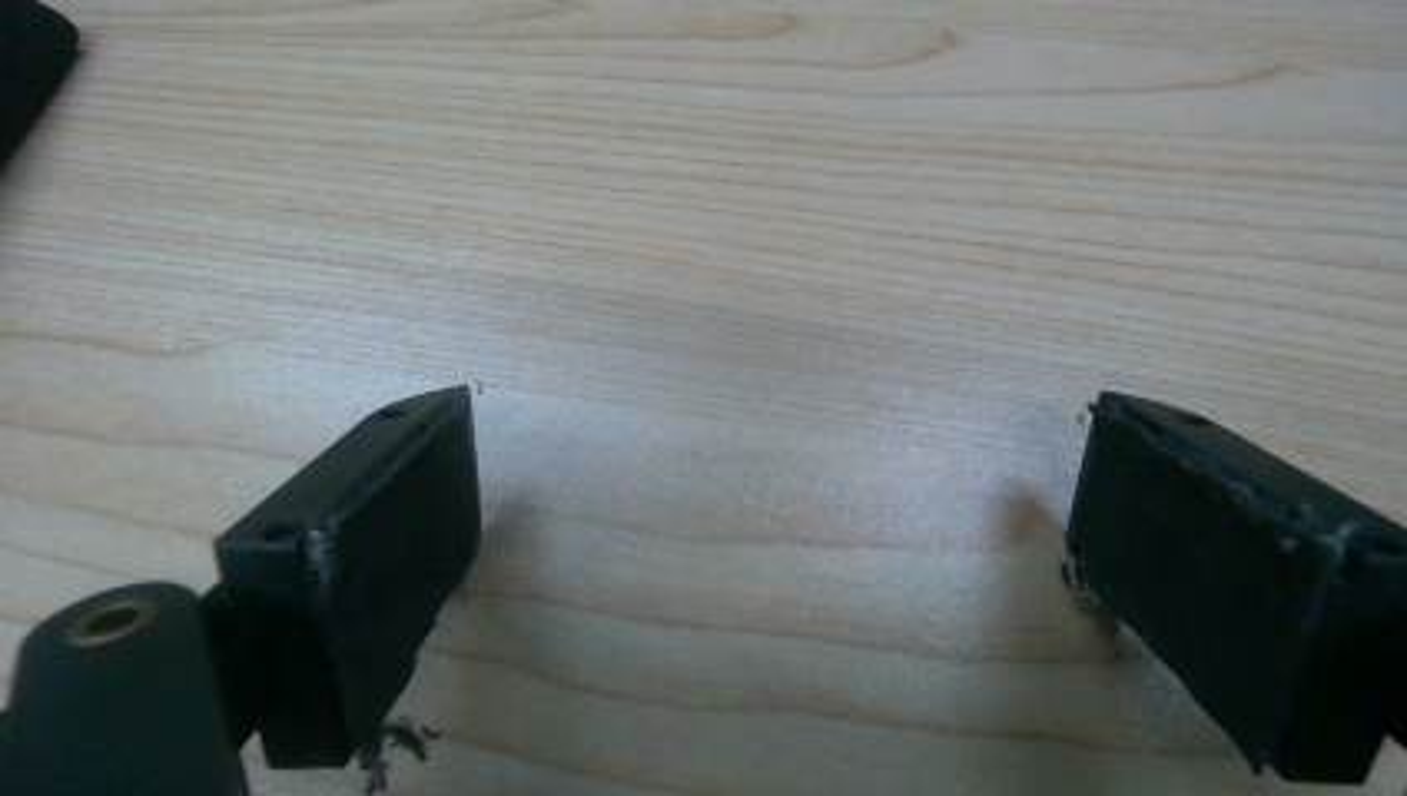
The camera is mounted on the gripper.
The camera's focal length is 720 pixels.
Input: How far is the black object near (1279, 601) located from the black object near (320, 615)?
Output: 8.8 centimetres
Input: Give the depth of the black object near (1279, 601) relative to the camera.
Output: 6.6 centimetres
